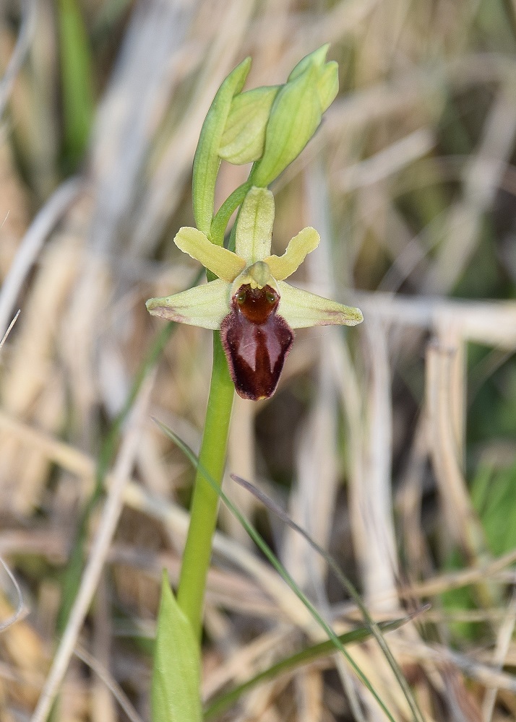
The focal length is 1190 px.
Prompt: How far off is the green flower stem at (205, 492) from the yellow-green petal at (195, 305) (centimeters)?
Response: about 1.9 centimetres

Prompt: From this vantage point, how far off is the dark maroon labellum (centimeters)?
Response: about 12.2 centimetres

Prompt: What's the distance to the green leaf at (212, 146) from the camera position (centimeters)?
Response: about 11.9 centimetres

Prompt: Estimate, in the real 3D scene, the distance from the green bud at (295, 115) to the green leaf at (212, 146). Use centimeters.
Response: about 0.9 centimetres

Prompt: is the green flower stem at (205, 492) closer than 6 centimetres to the camera
Answer yes or no.
Response: no

Prompt: Compute the depth difference, the surface at (506, 505) minus the yellow-green petal at (195, 305). Use centimeters.
Response: about 4.0 centimetres

Prompt: Looking at this photo, what's the depth of the surface at (342, 314) (centimeters)?
Response: about 12.6 centimetres

